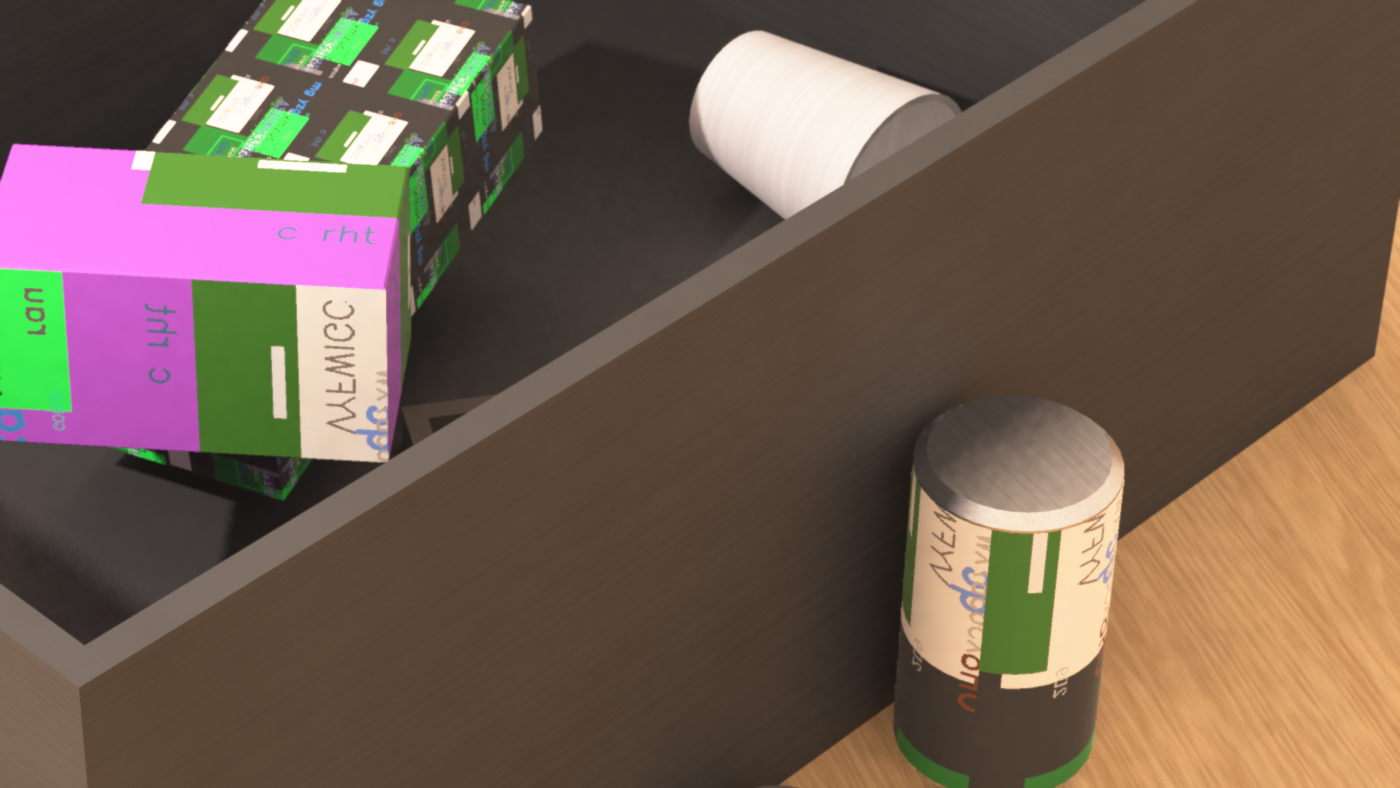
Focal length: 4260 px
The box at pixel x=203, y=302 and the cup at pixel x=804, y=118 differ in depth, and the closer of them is the box.
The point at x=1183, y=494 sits 1.5 m from the camera.
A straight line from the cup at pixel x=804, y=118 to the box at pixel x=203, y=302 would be 0.3 m long.
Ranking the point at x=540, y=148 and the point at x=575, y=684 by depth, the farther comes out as the point at x=540, y=148.
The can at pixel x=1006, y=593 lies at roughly 1.3 m from the camera.
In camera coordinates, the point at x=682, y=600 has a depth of 1.3 m.
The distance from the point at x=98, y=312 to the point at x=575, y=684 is 0.2 m.
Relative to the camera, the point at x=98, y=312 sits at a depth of 1.3 m.
